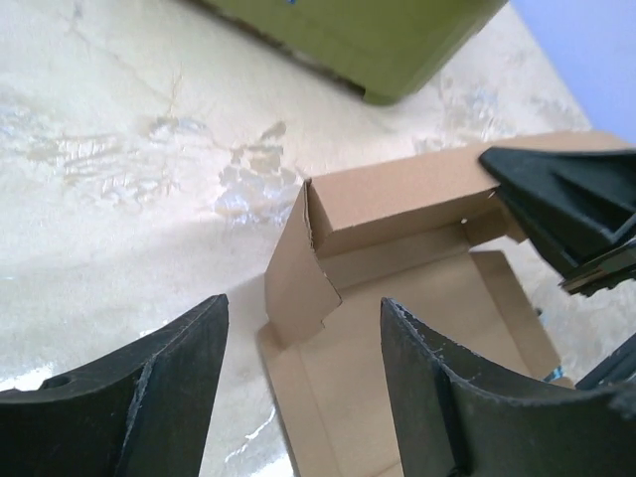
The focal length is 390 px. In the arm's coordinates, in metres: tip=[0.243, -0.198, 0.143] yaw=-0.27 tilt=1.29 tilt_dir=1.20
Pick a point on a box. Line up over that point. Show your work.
Box: pixel (321, 363)
Spot straight below the gripper: (237, 356)
Gap right in the image ≈ 0.063 m
Gap up in the image ≈ -0.001 m
Image right, in the arm's axes = (cos(yaw), sin(yaw)) = (cos(-0.27), sin(-0.27)) = (0.964, -0.267)
Image up, in the arm's axes = (-sin(yaw), cos(yaw)) = (0.267, 0.964)
Move = gap right · image right + gap up · image up = 0.063 · (0.964, -0.267) + (-0.001) · (0.267, 0.964) = (0.060, -0.018) m
Goal = tip + move = (0.243, -0.198) + (0.060, -0.018) = (0.303, -0.216) m
Length of the move = √(0.060² + (-0.018)²) = 0.063 m
Lined up to begin with (within 0.02 m)? 0.063 ≥ 0.02, so no
